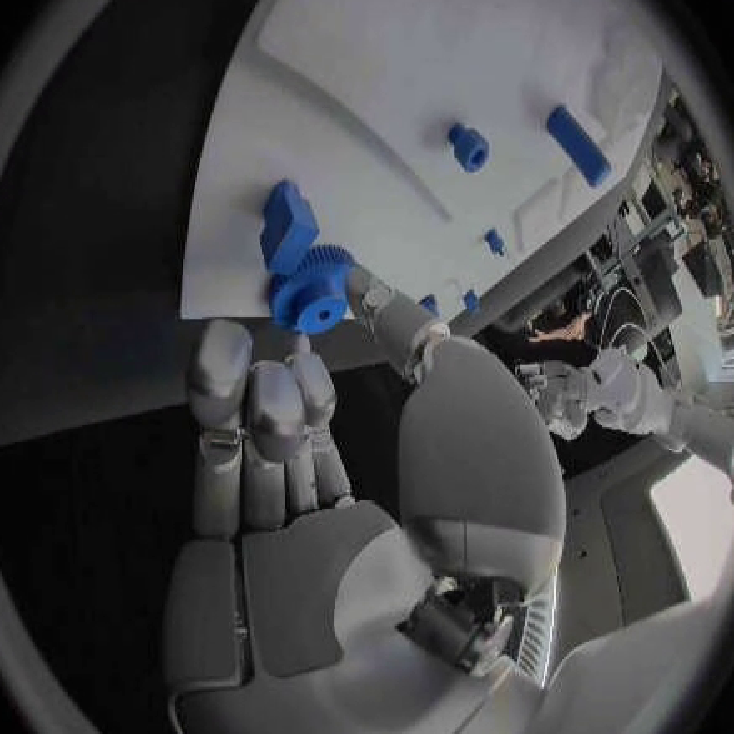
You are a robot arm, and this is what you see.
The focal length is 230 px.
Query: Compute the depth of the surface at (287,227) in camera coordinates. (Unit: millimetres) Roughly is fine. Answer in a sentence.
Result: The depth is 68 mm.
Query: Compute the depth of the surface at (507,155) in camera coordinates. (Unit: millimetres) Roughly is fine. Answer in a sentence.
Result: The depth is 105 mm.
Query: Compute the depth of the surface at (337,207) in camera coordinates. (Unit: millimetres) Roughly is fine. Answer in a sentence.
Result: The depth is 101 mm.
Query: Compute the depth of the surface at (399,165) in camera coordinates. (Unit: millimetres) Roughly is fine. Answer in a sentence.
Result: The depth is 94 mm.
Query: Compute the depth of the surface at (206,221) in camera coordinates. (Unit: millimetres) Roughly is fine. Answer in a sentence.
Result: The depth is 71 mm.
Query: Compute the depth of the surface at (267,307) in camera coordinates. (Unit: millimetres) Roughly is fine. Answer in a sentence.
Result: The depth is 140 mm.
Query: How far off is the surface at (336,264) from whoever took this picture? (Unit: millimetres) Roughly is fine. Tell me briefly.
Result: 117 mm, roughly.
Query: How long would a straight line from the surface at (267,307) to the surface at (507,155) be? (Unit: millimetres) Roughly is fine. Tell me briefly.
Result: Just about 178 mm.
